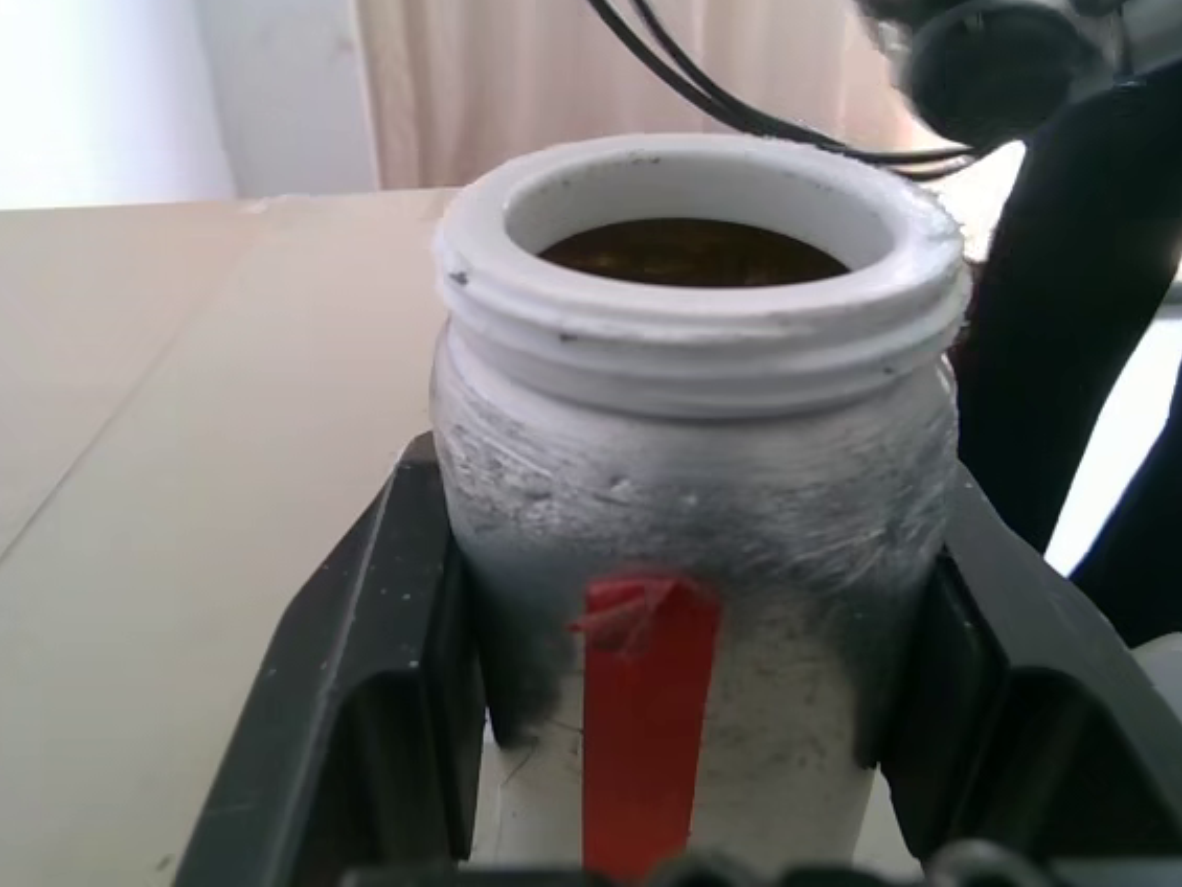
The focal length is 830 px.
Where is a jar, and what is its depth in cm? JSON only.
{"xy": [729, 438], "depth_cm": 5.4}
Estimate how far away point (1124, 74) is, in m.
0.294
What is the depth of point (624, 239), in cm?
7.3
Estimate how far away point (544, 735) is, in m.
0.071
